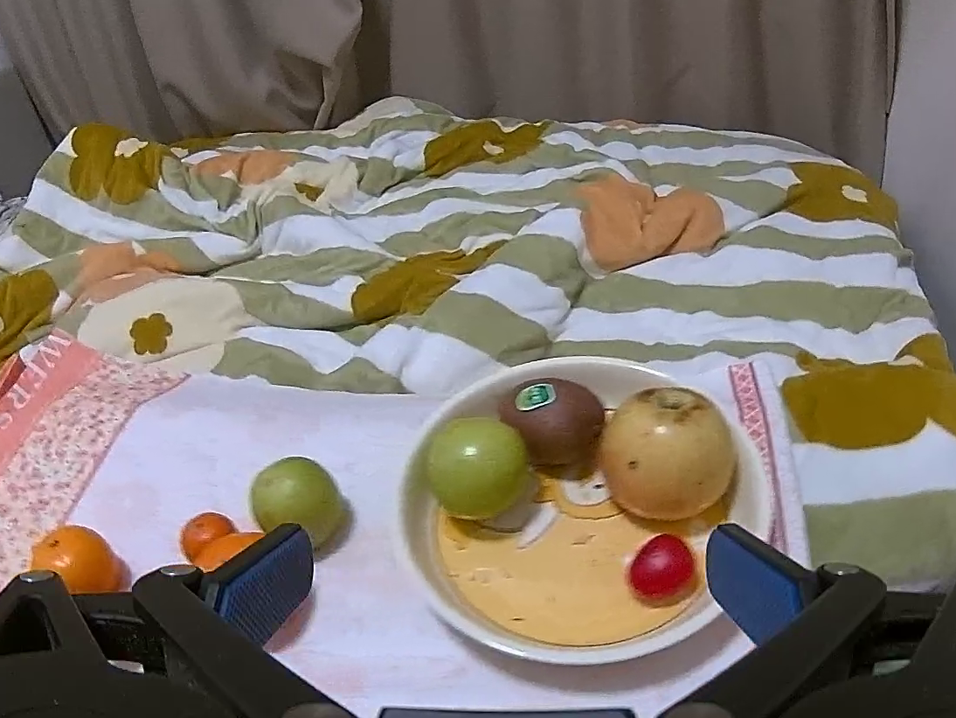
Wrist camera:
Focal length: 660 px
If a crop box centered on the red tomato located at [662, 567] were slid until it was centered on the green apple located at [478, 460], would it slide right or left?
Left
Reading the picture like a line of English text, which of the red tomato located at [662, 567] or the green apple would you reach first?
The green apple
